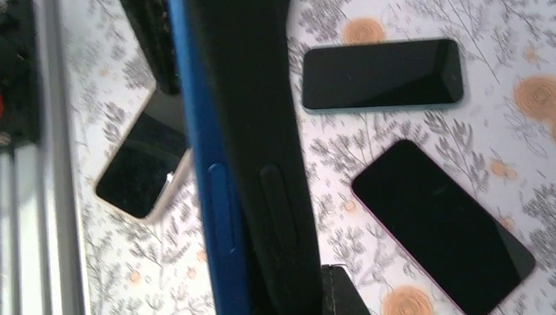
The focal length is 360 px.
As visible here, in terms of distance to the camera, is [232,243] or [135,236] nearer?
[232,243]

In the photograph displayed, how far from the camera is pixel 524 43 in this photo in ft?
1.058

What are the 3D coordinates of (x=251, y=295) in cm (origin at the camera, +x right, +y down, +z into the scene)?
(-0.5, 2.7, 7.1)

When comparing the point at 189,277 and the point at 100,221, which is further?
the point at 100,221

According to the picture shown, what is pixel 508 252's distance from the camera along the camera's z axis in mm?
266

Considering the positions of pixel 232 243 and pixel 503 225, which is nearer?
pixel 232 243

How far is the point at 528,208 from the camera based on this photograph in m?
0.280

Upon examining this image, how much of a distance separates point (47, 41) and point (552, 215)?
1.784ft

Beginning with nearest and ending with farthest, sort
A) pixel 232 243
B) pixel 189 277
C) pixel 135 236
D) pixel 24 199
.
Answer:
1. pixel 232 243
2. pixel 189 277
3. pixel 135 236
4. pixel 24 199

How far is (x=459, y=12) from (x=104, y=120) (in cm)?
37.7

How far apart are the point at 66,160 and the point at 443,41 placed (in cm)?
39.4

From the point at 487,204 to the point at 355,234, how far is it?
11.3 cm

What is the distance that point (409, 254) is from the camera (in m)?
0.284

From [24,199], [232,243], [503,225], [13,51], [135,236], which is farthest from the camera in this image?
[13,51]

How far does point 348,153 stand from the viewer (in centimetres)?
32.6

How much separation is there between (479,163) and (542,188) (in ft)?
0.170

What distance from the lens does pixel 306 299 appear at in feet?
0.228

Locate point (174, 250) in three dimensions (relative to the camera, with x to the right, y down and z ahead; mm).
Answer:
(-92, 84, 333)

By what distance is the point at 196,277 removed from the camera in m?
0.322

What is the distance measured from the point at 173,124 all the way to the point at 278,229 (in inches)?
12.67

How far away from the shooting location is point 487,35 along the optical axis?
1.091 ft

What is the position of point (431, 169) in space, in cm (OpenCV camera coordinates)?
(13.0, 1.0, 30.0)

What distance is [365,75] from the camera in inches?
13.28
